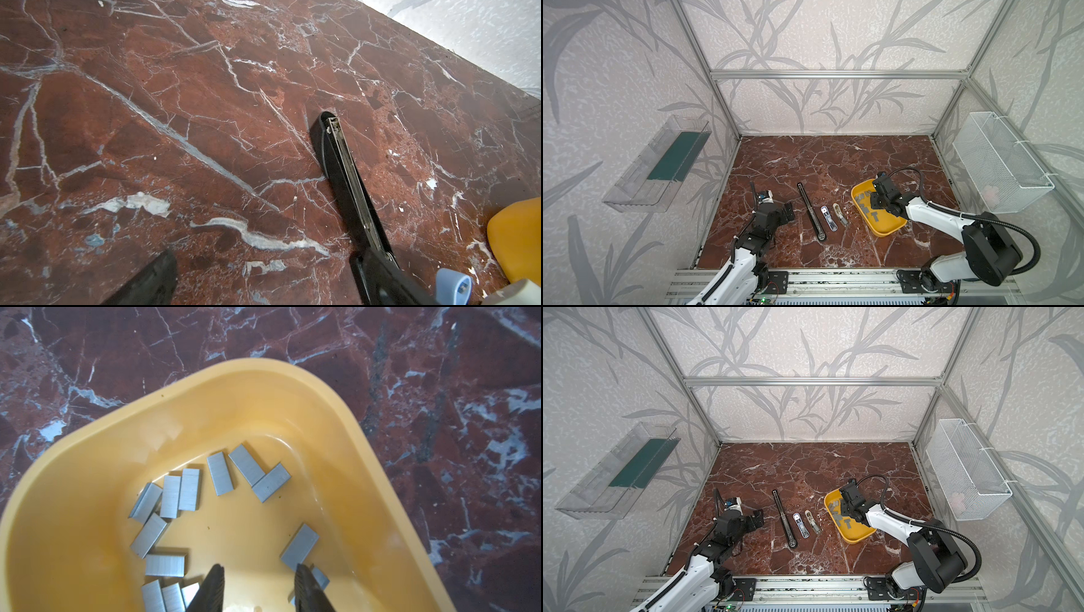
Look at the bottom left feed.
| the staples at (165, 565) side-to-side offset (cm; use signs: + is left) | 6.0 |
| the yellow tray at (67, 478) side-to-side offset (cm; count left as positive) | 9.2 |
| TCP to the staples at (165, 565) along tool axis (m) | 0.032 |
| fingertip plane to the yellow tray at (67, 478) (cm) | 2.6 |
